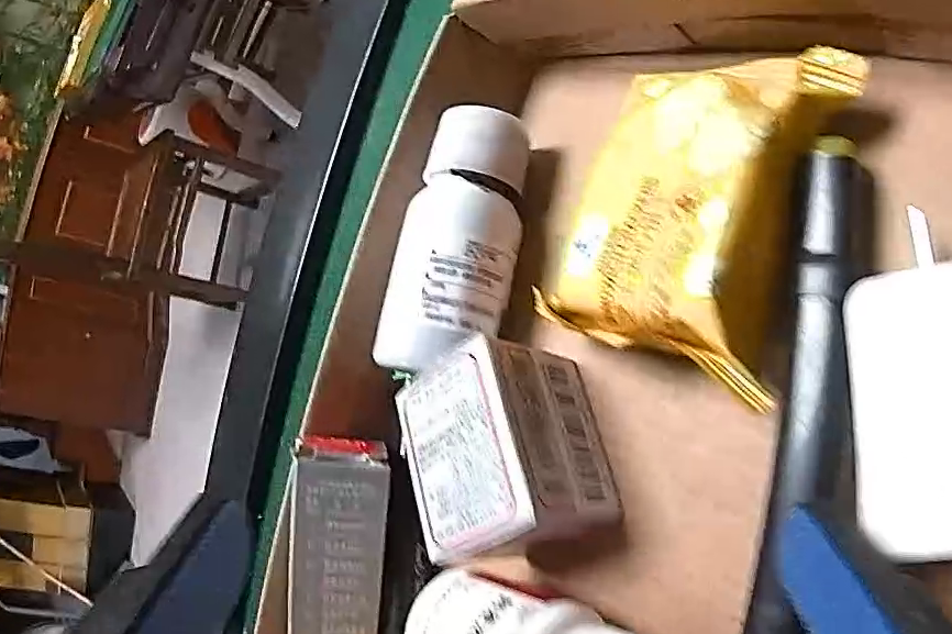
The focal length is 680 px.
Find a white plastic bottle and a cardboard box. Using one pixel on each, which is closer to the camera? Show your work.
White plastic bottle: pixel (455, 251), depth ≈ 17.4 cm
Cardboard box: pixel (505, 449), depth ≈ 13.7 cm
Compare the depths: 13.7 < 17.4
Answer: cardboard box
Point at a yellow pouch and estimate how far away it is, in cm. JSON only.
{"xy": [670, 260], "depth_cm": 12.1}
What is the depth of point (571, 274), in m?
0.140
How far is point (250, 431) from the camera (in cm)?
27.4
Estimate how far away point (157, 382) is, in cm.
253.2
